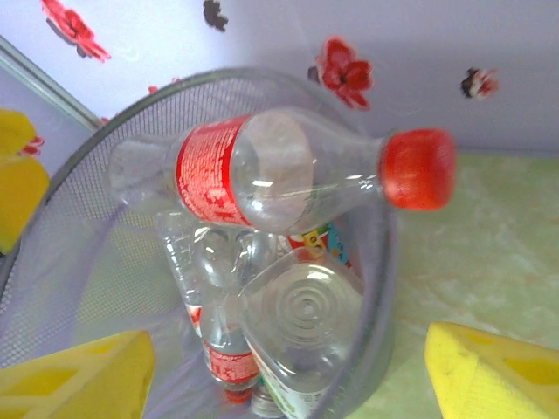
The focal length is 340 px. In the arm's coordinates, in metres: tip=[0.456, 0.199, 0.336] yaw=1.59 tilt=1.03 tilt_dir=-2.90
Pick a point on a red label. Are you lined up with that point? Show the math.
Red label: at (204, 154)
Going straight down, the gripper lands at: (333, 365)
Error right in the image ≈ -0.045 m
Error up in the image ≈ 0.093 m
Image right, in the arm's axes = (cos(yaw), sin(yaw)) = (cos(1.59), sin(1.59)) = (-0.019, 1.000)
Image up, in the arm's axes = (-sin(yaw), cos(yaw)) = (-1.000, -0.019)
Move = error right * image right + error up * image up = -0.045 * (-0.019, 1.000) + 0.093 * (-1.000, -0.019) = (-0.092, -0.047) m
Goal = tip + move = (0.456, 0.199) + (-0.092, -0.047) = (0.364, 0.152) m
Length of the move = sqrt((-0.092)^2 + (-0.047)^2) = 0.103 m
Lined up (within 0.02 m)? 0.103 >= 0.02, so no
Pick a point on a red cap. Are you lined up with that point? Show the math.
Red cap: at (417, 161)
Going straight down, the gripper lands at: (333, 365)
Error right in the image ≈ 0.046 m
Error up in the image ≈ 0.057 m
Image right, in the arm's axes = (cos(yaw), sin(yaw)) = (cos(1.59), sin(1.59)) = (-0.019, 1.000)
Image up, in the arm's axes = (-sin(yaw), cos(yaw)) = (-1.000, -0.019)
Move = error right * image right + error up * image up = 0.046 * (-0.019, 1.000) + 0.057 * (-1.000, -0.019) = (-0.058, 0.045) m
Goal = tip + move = (0.456, 0.199) + (-0.058, 0.045) = (0.398, 0.244) m
Length of the move = sqrt((-0.058)^2 + 0.045^2) = 0.073 m
Lined up (within 0.02 m)? 0.073 >= 0.02, so no
